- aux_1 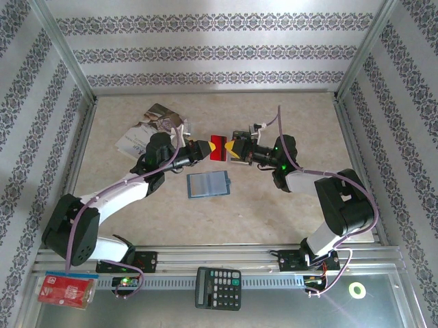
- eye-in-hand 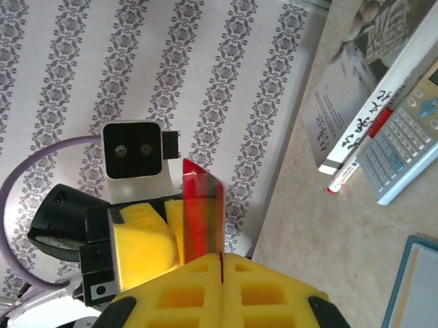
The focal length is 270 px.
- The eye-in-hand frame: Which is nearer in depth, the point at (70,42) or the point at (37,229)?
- Going with the point at (37,229).
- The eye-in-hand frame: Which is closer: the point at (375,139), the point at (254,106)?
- Should be the point at (375,139).
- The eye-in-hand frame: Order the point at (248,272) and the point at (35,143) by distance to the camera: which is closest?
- the point at (248,272)
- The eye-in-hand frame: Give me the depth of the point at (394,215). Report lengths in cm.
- 29.1 cm.
